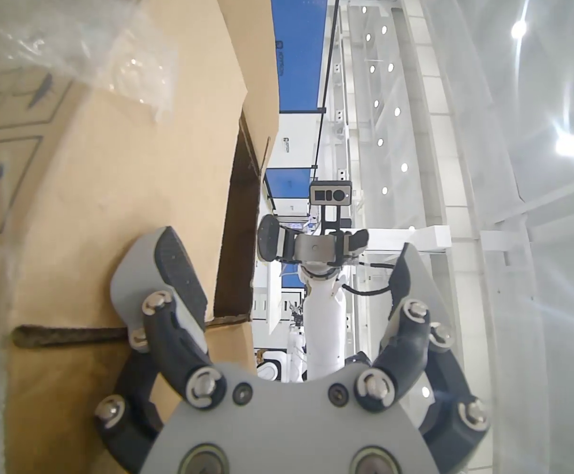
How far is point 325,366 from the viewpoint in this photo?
44.7 centimetres

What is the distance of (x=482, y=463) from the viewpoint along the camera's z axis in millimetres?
3247

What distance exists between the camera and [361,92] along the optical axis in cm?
633.6

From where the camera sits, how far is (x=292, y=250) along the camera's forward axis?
31.7cm

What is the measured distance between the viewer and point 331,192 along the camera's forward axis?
0.35 meters

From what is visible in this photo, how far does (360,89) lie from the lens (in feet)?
20.78

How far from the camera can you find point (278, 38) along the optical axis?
2007 millimetres

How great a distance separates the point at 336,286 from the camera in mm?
424
